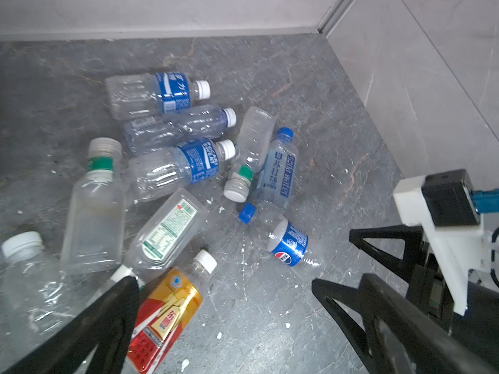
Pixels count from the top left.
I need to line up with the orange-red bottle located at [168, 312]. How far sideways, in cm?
9.4 centimetres left, approximately.
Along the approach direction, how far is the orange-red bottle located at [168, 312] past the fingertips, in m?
About 0.102 metres.
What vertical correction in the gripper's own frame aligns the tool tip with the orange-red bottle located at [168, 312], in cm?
It's 17.8 centimetres down in the gripper's frame.
